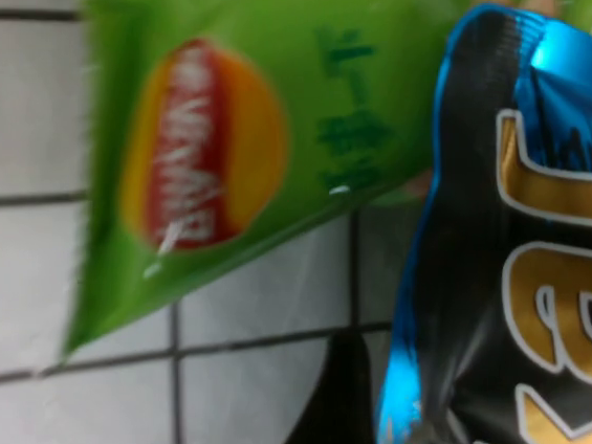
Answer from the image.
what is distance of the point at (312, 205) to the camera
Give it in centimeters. 11.1
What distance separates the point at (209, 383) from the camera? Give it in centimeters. 16.8
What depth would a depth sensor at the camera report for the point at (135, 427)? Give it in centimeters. 16.3
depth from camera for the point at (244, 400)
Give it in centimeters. 17.1
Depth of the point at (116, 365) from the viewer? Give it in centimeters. 16.1
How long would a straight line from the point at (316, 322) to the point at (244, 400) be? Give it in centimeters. 2.9
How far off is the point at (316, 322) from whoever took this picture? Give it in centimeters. 17.6
